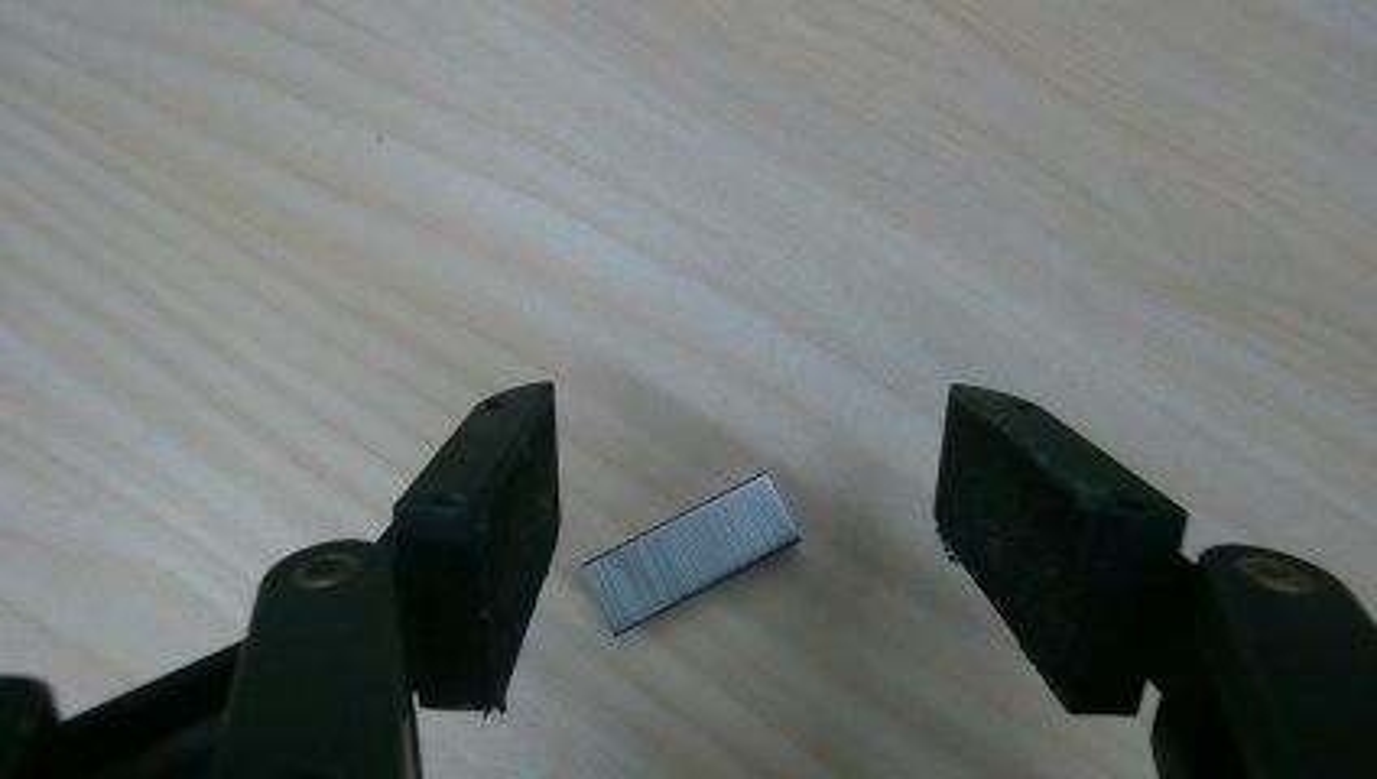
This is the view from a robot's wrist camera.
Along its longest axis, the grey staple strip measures 3.3 cm.
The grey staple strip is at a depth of 11.5 cm.
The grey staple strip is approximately 1.2 cm in width.
